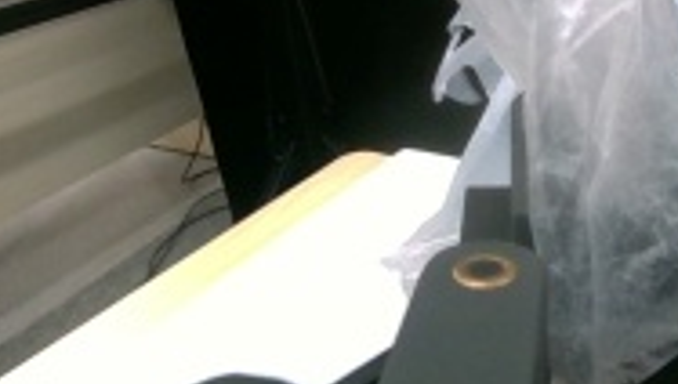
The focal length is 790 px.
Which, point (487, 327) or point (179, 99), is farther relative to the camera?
point (179, 99)

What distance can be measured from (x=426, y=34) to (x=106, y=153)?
0.780 metres

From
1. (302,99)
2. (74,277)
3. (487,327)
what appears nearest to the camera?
(487,327)

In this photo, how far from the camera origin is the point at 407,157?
29.13 inches

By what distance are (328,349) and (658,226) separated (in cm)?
45.3

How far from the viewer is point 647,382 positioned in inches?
3.23

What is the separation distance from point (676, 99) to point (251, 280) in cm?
54.1

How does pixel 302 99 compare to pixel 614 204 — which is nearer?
pixel 614 204

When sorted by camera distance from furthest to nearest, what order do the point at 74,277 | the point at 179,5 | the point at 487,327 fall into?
the point at 74,277 → the point at 179,5 → the point at 487,327

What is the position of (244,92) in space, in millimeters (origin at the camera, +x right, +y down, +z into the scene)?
(-182, -205, 1656)

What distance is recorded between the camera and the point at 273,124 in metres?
1.729

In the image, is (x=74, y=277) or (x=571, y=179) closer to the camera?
(x=571, y=179)

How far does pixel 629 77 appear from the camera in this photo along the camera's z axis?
78 millimetres

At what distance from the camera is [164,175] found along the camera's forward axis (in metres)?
2.369

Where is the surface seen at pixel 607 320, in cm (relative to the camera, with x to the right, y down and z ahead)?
(2.9, 1.4, 8.2)

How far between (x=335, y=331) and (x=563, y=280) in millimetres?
457

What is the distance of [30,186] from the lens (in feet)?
5.855

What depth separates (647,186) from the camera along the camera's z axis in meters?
0.080

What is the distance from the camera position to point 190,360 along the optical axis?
0.540 m

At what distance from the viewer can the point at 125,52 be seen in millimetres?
1890

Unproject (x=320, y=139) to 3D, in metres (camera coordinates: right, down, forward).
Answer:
(-0.032, -0.115, 1.732)

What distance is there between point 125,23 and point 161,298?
1.368m
